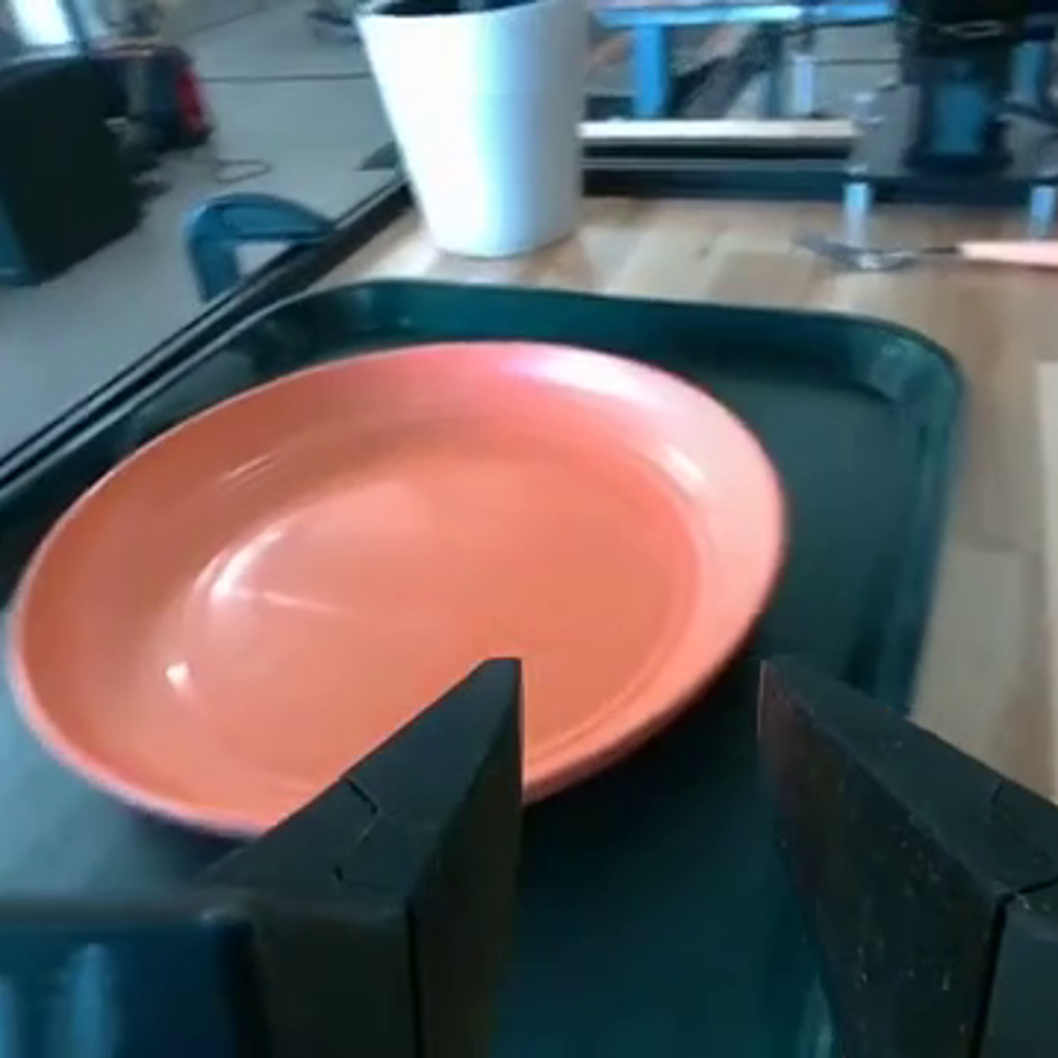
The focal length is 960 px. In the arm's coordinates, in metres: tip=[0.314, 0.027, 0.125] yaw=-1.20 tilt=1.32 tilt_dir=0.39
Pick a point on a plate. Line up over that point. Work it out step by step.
Plate: at (399, 561)
Going straight down, the gripper lands: below the image
Error right in the image ~ -0.083 m
Error up in the image ~ 0.208 m
Image right, in the arm's axes = (cos(yaw), sin(yaw)) = (cos(-1.20), sin(-1.20)) = (0.362, -0.932)
Image up, in the arm's axes = (-sin(yaw), cos(yaw)) = (0.932, 0.362)
Move = error right * image right + error up * image up = -0.083 * (0.362, -0.932) + 0.208 * (0.932, 0.362) = (0.164, 0.153) m
Target = tip + move = (0.314, 0.027) + (0.164, 0.153) = (0.478, 0.180) m
Distance to move = sqrt(0.164**2 + 0.153**2) = 0.224 m
Lined up before moving (within 0.02 m)? 0.224 >= 0.02, so no
